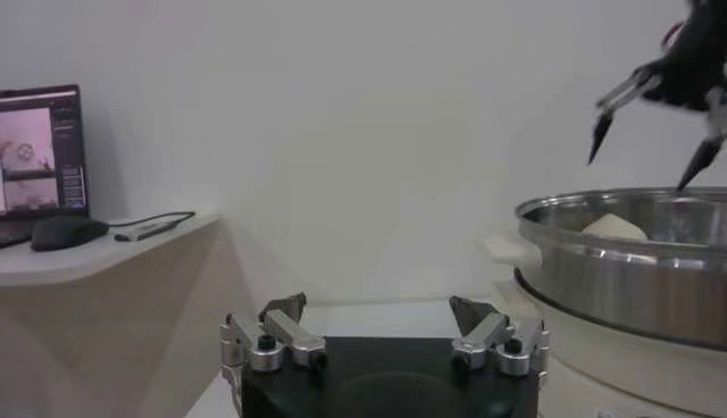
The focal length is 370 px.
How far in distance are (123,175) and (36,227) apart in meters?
0.256

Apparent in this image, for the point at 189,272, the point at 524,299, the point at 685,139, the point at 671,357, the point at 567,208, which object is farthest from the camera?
the point at 189,272

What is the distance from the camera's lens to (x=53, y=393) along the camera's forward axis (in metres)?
0.843

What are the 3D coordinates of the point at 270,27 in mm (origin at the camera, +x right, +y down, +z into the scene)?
(-171, -331, 675)

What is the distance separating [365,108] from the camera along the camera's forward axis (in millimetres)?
681

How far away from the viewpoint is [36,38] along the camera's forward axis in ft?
2.367

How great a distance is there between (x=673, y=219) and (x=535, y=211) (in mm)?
171

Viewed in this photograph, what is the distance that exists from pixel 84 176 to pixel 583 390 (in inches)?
33.09

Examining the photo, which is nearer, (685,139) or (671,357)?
(671,357)

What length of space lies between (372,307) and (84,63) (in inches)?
28.73

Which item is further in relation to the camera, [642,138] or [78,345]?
[78,345]

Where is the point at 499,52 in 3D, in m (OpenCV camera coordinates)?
(0.232, -0.273, 0.645)

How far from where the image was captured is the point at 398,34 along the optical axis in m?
0.656

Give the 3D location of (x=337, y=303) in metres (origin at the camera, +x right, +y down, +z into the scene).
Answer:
(-0.054, 0.185, 0.741)

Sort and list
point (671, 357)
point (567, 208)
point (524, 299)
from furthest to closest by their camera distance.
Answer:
1. point (567, 208)
2. point (524, 299)
3. point (671, 357)

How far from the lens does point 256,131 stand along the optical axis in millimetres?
706

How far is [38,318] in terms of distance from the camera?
0.815m

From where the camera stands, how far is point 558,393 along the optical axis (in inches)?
14.10

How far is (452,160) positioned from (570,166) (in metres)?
0.207

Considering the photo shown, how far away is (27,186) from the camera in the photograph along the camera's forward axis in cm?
70.4

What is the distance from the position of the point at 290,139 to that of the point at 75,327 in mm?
638

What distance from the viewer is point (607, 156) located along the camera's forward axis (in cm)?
64.6
